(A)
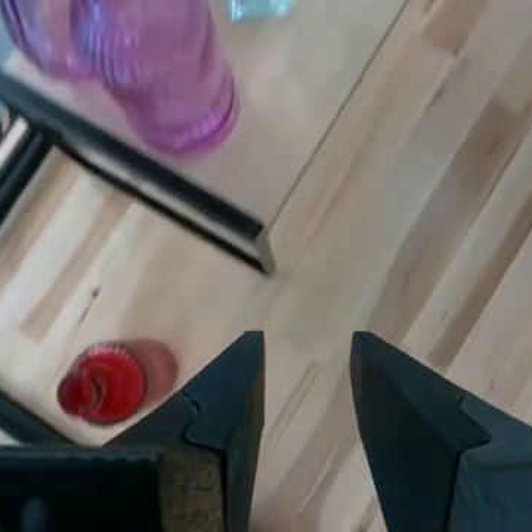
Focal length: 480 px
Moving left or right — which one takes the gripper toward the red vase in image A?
left
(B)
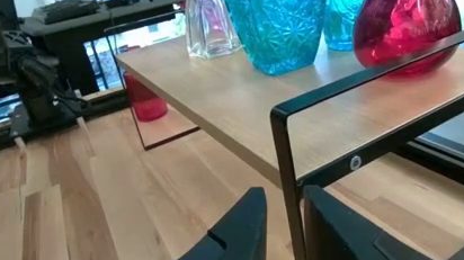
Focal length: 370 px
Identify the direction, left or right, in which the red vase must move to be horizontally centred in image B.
left
